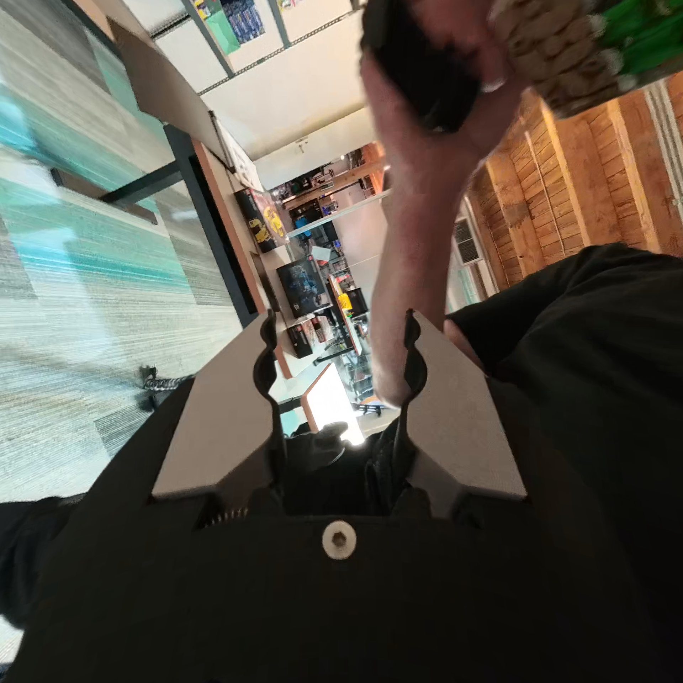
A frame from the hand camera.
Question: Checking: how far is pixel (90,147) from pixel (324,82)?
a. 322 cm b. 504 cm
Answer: a

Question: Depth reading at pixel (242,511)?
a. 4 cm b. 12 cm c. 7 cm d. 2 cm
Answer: c

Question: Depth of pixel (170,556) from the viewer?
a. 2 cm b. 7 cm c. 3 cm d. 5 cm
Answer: d

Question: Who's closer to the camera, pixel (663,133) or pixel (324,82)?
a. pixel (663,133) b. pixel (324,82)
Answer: a

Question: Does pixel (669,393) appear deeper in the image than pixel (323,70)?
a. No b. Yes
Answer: a

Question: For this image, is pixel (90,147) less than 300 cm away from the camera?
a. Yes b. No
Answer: a

